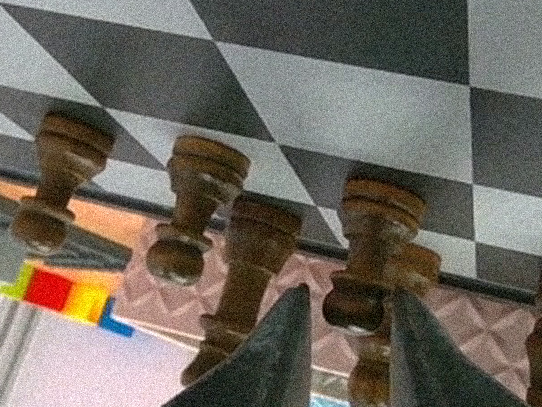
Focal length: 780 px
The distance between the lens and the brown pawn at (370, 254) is 14.6 centimeters.
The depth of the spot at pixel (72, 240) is 44.4 centimeters.
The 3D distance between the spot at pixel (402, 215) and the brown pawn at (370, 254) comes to 1.0 centimeters.
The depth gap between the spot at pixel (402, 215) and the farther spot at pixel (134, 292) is 13.0 centimeters.
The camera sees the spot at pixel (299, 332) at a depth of 11.6 centimeters.
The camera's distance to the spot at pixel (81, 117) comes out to 16.3 centimeters.
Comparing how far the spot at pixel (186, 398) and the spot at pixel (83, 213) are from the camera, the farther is the spot at pixel (83, 213).
